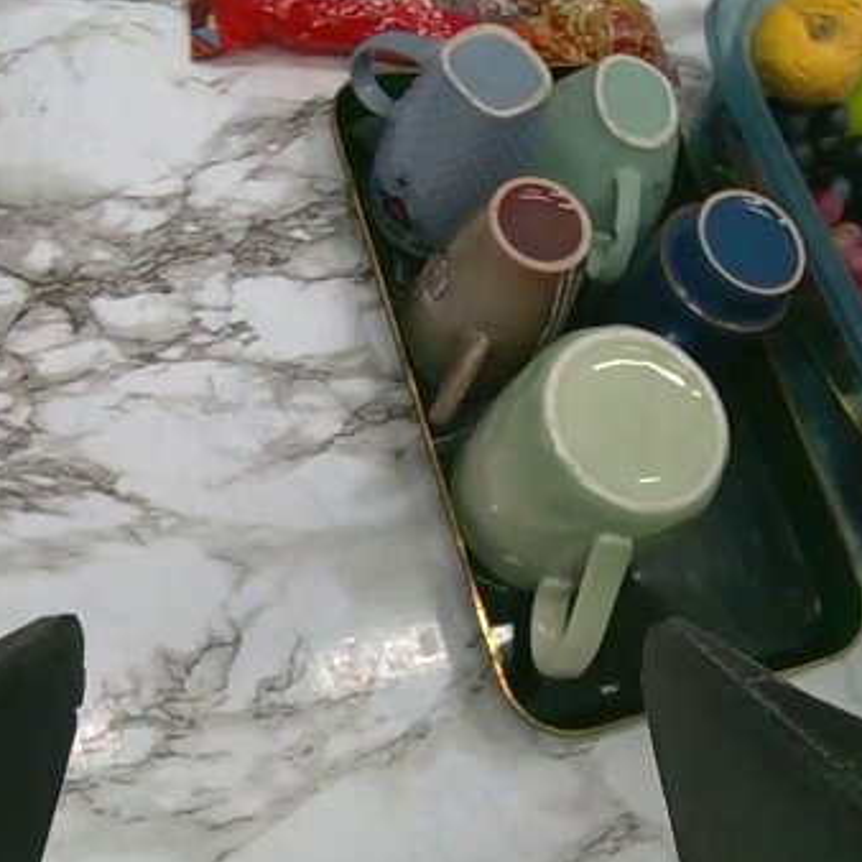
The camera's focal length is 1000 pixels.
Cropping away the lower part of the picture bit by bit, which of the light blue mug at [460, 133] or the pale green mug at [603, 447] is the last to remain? the light blue mug
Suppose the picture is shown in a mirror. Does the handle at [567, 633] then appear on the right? no
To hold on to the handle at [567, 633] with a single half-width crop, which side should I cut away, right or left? left
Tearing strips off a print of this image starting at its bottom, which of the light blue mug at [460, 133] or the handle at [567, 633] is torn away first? the handle
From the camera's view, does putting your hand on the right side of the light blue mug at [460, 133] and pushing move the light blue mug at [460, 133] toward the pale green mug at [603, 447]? no
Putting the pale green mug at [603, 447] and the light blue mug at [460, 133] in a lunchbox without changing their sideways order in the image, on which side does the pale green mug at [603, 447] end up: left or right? right
